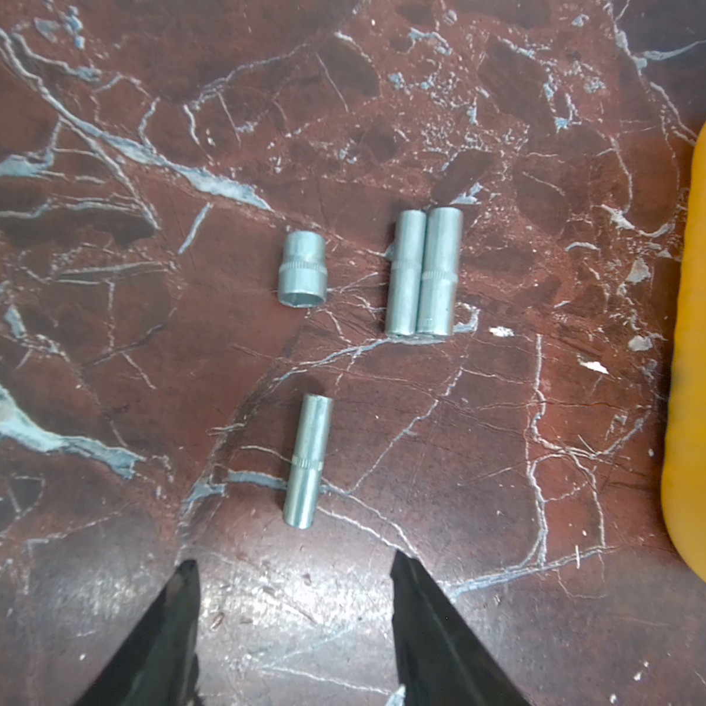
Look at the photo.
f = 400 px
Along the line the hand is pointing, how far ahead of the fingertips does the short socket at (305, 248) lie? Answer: 8.0 centimeters
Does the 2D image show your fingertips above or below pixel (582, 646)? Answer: above
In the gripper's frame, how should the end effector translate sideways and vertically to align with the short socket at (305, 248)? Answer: right 0.3 centimeters, up 5.5 centimeters
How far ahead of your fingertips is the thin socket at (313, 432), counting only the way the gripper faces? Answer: 5.5 centimeters
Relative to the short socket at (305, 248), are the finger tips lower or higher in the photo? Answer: lower
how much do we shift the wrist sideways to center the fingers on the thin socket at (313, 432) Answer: right 0.5 centimeters
